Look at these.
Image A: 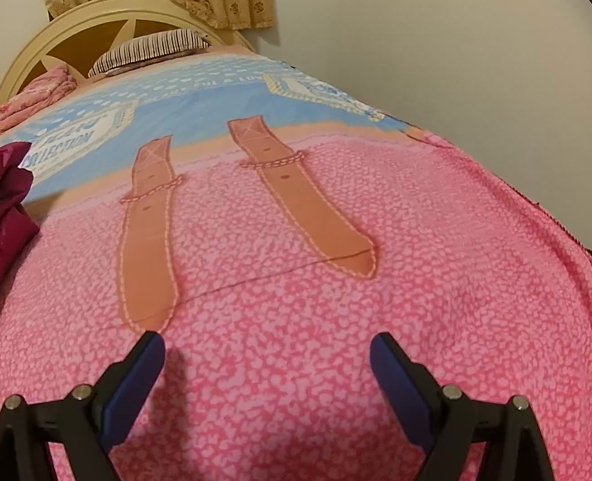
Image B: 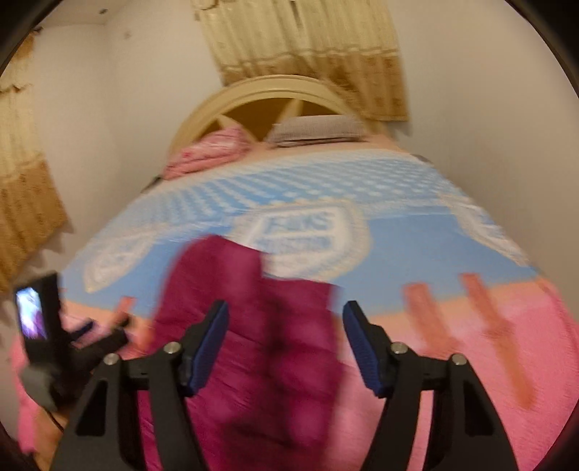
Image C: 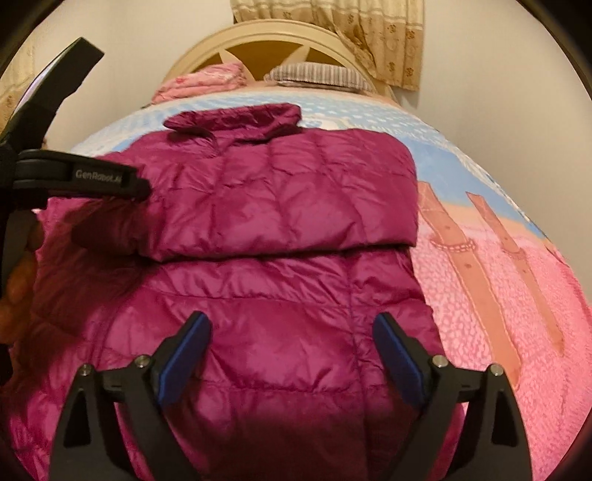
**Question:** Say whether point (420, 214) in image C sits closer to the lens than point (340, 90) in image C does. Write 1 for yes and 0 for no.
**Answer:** 1

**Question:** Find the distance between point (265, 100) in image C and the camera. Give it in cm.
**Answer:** 65.3 centimetres

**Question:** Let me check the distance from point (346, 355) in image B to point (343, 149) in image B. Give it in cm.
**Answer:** 109.0 centimetres

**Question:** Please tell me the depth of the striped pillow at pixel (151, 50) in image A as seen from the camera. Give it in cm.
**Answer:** 98.4 centimetres

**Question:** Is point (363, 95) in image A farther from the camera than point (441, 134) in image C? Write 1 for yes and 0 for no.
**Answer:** 1

